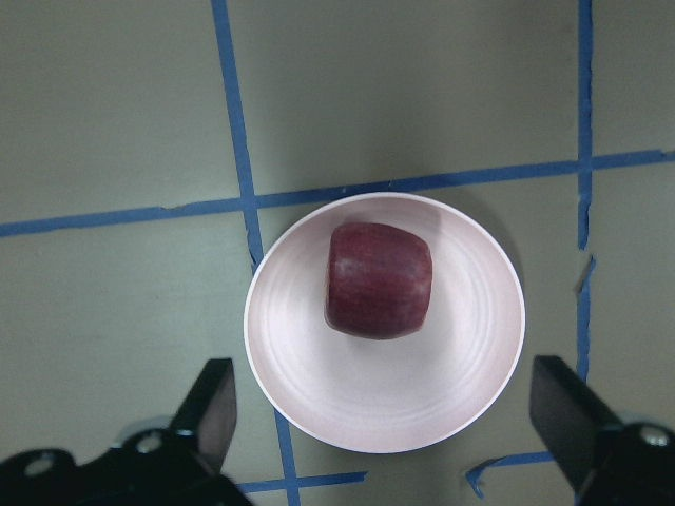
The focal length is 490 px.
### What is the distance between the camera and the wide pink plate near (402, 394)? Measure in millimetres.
383 mm

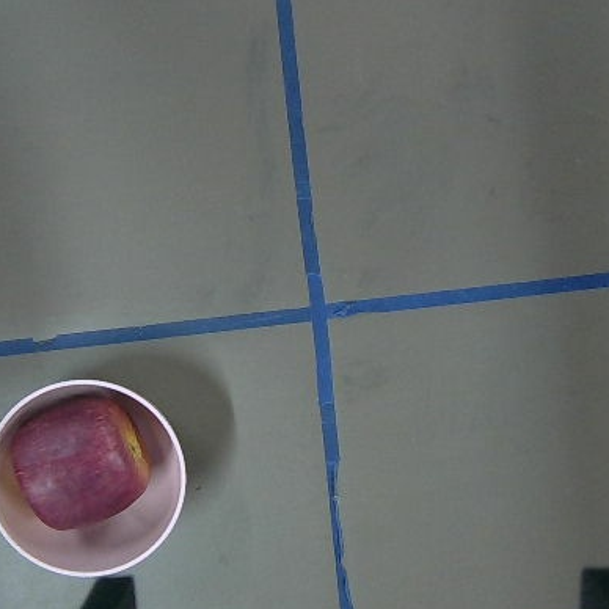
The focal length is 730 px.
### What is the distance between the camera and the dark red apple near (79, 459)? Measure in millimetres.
428 mm

